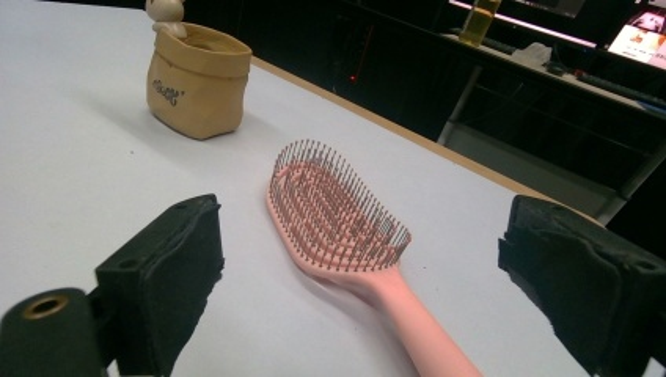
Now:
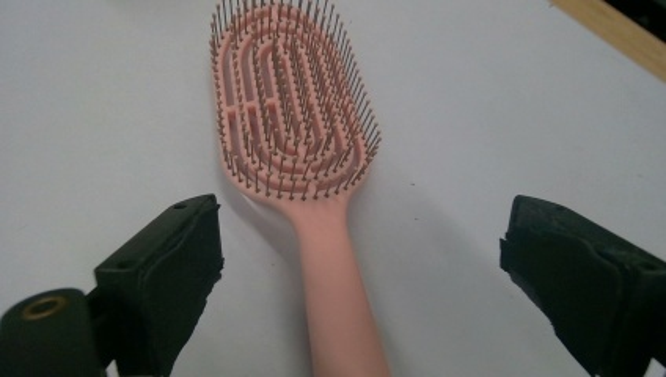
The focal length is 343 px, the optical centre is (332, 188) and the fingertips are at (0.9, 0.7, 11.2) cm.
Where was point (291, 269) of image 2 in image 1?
[371, 331]
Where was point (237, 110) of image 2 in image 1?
[296, 224]
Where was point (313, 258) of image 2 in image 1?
[396, 303]
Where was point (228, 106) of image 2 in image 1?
[288, 222]
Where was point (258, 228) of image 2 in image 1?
[334, 304]
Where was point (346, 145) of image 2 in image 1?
[379, 245]
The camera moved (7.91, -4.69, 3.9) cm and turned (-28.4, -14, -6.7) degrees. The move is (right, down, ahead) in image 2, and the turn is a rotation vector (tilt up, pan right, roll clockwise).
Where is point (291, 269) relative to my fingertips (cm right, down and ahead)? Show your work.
In image 1: (371, 331)
Lens distortion: small
Corrected for the turn = (371, 331) rotated by (28.4, 14, 6.7) degrees = (448, 164)
Parallax in x = 448 - 291 = 157 px
Pixels from centre = 448 - 332 = 116 px
Depth = (focal length * move right - pixels from centre * move ahead) / parallax = (343 * 7.91 - 116 * 3.9) / 157 = (2713.13 - 452.4) / 157 = 2260.73 / 157 = 14.4 cm
Right of the camera = (x - centre x) * depth / focal length = (291 - 332) * 14.4 / 343 = -1.7 cm
Down from the camera = (y - centre y) * depth / focal length = (269 - 188) * 14.4 / 343 = 3.4 cm
Offset = (right, down, depth) - fingertips = (-1.7, 3.4, 14.4) - (0.9, 0.7, 11.2) = (-2.6, 2.7, 3.2) cm
Between the fingers? no
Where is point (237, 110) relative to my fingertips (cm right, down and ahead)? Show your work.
In image 1: (296, 224)
Lens distortion: small
Corrected for the turn = (296, 224) rotated by (28.4, 14, 6.7) degrees = (389, 46)
Parallax in x = 389 - 237 = 152 px
Pixels from centre = 389 - 332 = 57 px
Depth = (focal length * move right - pixels from centre * move ahead) / parallax = (343 * 7.91 - 57 * 3.9) / 152 = (2713.13 - 222.3) / 152 = 2490.83 / 152 = 16.4 cm
Right of the camera = (x - centre x) * depth / focal length = (237 - 332) * 16.4 / 343 = -4.5 cm
Down from the camera = (y - centre y) * depth / focal length = (110 - 188) * 16.4 / 343 = -3.7 cm
Offset = (right, down, depth) - fingertips = (-4.5, -3.7, 16.4) - (0.9, 0.7, 11.2) = (-5.4, -4.4, 5.2) cm
Between the fingers? no
